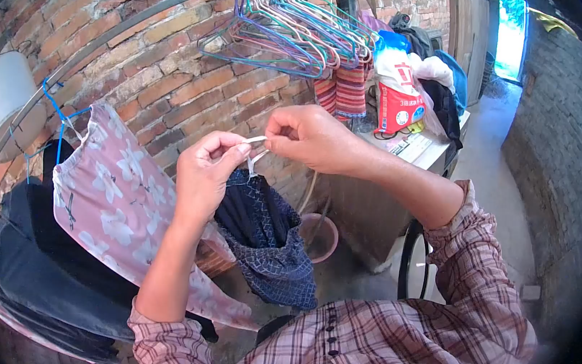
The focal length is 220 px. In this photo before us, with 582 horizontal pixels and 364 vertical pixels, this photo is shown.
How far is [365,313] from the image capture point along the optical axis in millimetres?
275

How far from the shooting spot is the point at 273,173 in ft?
3.863

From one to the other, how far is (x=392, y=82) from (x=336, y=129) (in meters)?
0.662

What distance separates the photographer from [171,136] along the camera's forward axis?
741 mm

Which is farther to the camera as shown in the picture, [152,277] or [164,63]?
[164,63]

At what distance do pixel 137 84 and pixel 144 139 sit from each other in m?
0.207

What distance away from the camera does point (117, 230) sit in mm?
358

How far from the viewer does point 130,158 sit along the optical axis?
0.498 metres

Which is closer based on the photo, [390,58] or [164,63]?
[164,63]

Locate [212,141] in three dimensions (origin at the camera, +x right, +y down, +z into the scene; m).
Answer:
(-0.090, -0.046, 0.242)

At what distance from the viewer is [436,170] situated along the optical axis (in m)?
0.740

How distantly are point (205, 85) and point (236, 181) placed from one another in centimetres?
59.2

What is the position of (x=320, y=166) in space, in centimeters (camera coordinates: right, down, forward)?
(3.1, -1.6, 22.8)

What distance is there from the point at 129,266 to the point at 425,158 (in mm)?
958

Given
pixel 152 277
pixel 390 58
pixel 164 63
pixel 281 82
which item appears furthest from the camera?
pixel 281 82

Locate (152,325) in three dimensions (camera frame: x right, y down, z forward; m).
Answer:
(-0.191, 0.211, 0.221)

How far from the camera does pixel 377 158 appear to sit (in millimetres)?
226

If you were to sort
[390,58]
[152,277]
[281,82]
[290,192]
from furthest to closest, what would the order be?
[290,192], [281,82], [390,58], [152,277]

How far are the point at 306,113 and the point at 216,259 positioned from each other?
51.65 inches

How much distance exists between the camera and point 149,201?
21.99 inches

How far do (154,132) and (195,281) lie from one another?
1.784ft

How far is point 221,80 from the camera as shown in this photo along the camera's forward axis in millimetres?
721
